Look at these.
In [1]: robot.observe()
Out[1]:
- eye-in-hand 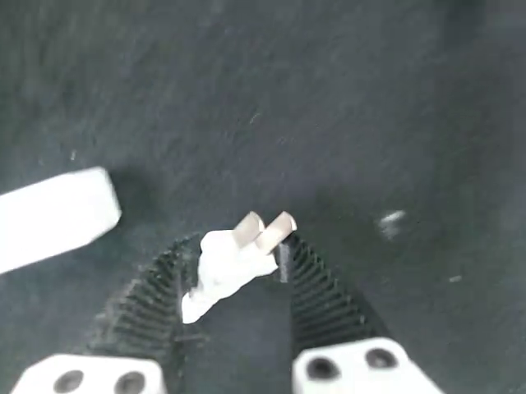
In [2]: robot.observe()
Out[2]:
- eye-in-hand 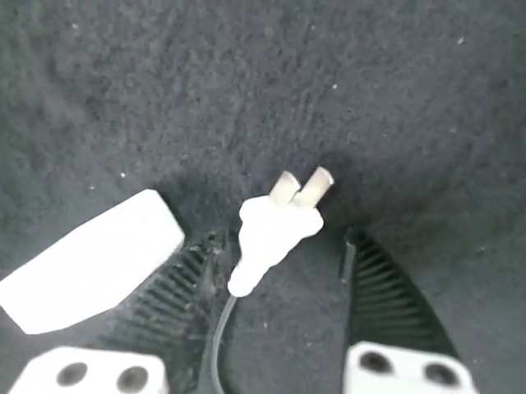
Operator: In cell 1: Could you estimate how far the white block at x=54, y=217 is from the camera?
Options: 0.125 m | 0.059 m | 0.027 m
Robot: 0.125 m
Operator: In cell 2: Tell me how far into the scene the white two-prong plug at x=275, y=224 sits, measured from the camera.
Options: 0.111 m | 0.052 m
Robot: 0.111 m
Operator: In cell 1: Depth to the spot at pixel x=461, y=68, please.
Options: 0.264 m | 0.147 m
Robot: 0.147 m
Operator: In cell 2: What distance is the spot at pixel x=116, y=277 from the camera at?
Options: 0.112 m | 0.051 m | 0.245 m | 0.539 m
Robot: 0.112 m
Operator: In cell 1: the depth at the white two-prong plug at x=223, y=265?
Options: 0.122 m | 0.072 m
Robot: 0.122 m
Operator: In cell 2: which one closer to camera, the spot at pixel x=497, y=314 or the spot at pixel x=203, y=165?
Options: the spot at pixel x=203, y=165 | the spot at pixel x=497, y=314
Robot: the spot at pixel x=203, y=165
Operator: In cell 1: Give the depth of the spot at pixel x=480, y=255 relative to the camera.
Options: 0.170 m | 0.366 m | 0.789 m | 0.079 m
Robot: 0.170 m
